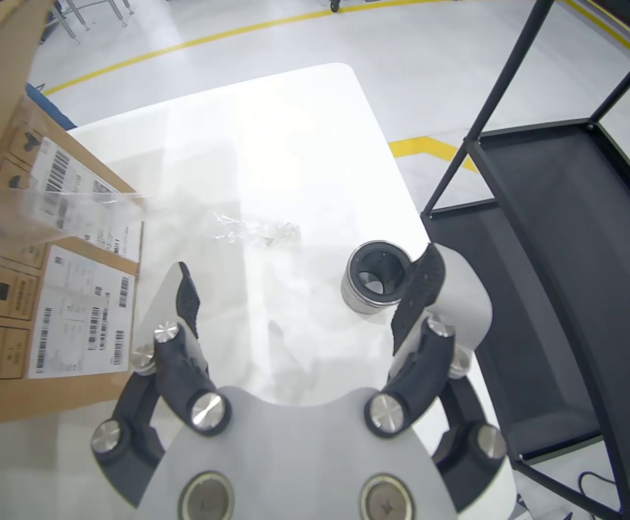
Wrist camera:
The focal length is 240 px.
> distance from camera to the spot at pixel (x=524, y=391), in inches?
about 24 in
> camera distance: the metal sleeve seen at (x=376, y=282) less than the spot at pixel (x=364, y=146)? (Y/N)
Y
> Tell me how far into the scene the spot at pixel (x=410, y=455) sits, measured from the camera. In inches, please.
about 2 in
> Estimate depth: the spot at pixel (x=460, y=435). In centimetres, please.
about 7 cm
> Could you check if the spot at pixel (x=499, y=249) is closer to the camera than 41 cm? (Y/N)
N
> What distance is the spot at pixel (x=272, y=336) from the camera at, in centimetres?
about 24 cm
